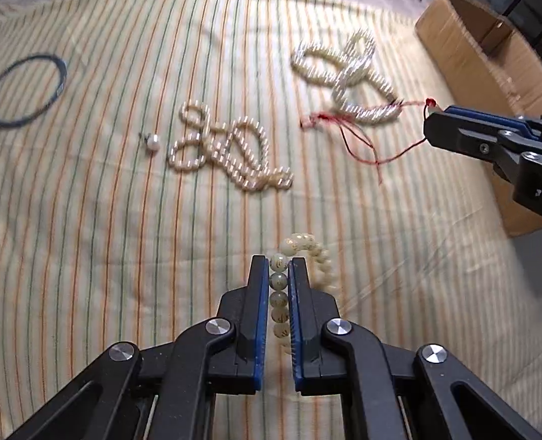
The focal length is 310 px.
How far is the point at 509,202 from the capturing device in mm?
207

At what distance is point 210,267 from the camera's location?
15.9 centimetres

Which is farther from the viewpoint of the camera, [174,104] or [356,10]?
[356,10]

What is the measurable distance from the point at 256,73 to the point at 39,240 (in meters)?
0.181

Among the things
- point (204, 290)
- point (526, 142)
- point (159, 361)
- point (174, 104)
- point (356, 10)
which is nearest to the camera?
point (159, 361)

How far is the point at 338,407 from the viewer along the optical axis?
0.491ft

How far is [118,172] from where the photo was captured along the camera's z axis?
0.160m

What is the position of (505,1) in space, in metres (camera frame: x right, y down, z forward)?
(1.632, -1.449, 1.259)

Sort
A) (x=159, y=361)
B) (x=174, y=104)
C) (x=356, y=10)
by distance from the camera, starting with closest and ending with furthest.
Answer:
1. (x=159, y=361)
2. (x=174, y=104)
3. (x=356, y=10)

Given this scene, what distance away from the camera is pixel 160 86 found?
7.24 inches

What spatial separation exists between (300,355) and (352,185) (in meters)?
0.140

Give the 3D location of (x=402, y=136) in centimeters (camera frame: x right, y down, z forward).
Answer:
(10.1, -6.2, 21.6)

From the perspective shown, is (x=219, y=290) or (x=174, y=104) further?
(x=174, y=104)

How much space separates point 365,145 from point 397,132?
0.036 meters

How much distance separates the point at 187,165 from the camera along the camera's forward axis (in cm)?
17.1

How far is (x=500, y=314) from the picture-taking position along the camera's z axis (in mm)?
190

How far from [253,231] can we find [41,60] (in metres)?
0.209

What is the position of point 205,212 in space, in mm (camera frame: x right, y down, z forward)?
(-36, -4, 167)

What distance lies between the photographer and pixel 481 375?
6.80 inches

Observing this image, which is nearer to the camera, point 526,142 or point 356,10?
point 526,142

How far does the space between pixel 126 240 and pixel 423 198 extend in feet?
0.633

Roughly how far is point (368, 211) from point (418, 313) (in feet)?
0.244

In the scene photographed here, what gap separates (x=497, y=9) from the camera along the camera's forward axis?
1.340 metres
